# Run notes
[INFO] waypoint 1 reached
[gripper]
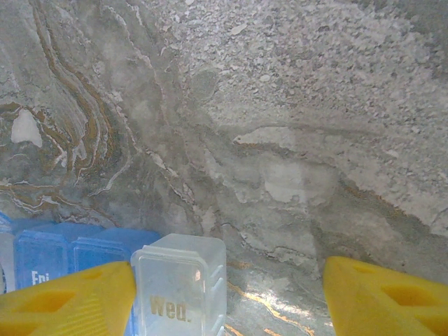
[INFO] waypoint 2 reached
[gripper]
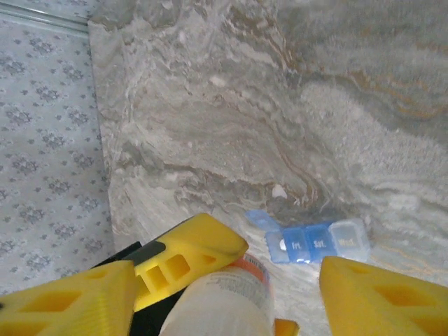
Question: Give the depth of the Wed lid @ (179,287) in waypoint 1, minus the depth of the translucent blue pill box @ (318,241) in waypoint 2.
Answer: -7.6 in

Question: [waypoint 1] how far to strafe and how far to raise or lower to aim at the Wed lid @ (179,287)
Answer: left 0.7 in, then down 0.1 in

